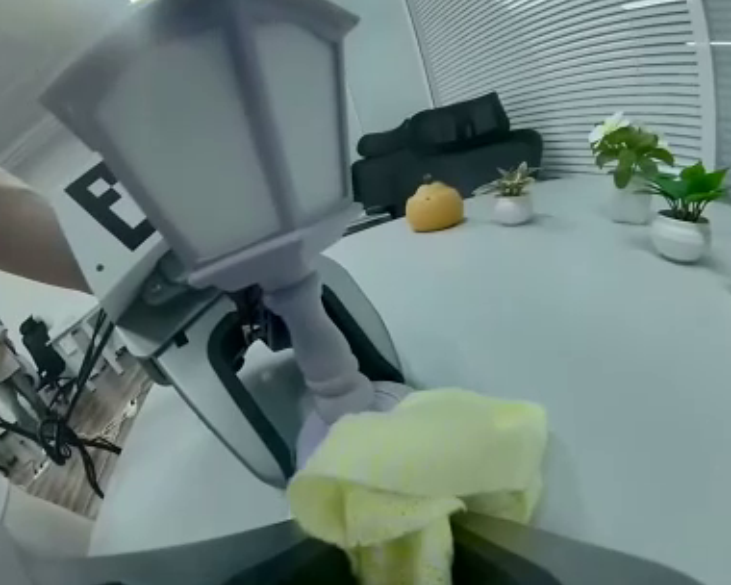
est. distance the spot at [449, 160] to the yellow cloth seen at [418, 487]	1.07 metres.
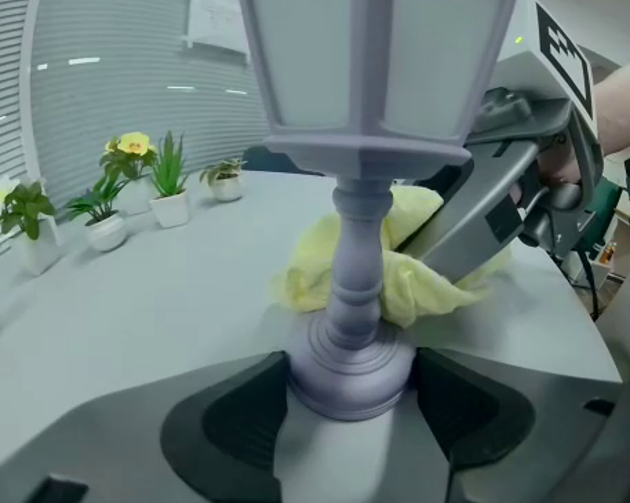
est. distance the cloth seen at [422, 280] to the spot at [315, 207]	0.29 metres.
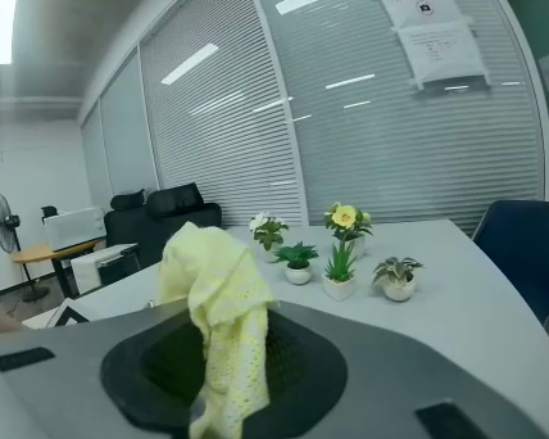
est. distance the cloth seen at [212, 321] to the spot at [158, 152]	1.55 metres.
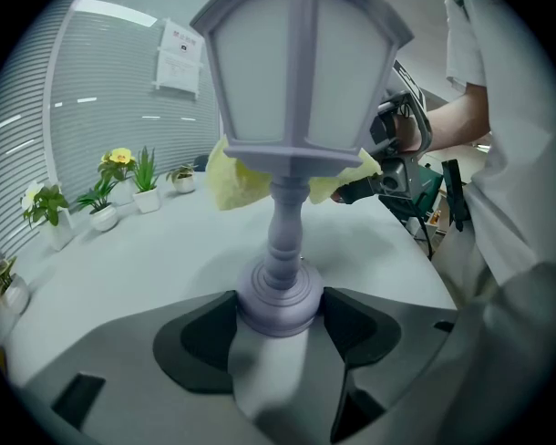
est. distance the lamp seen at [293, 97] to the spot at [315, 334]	0.13 metres.
